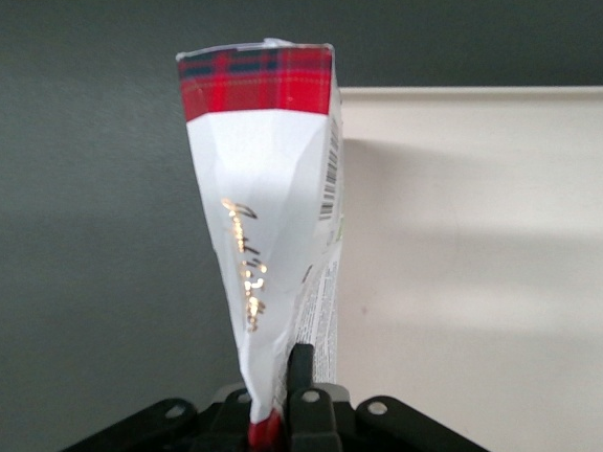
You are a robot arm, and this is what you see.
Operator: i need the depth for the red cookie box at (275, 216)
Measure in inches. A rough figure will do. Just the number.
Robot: 4
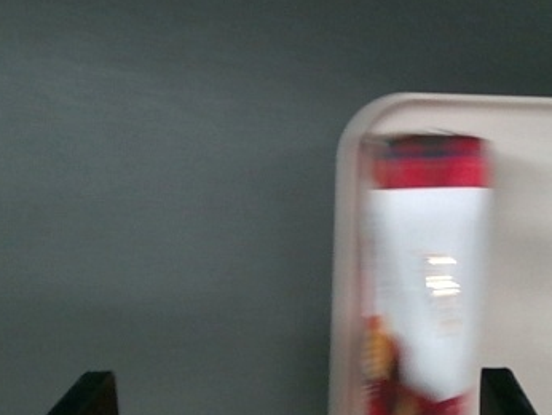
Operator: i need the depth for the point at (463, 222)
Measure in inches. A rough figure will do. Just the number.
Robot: 7
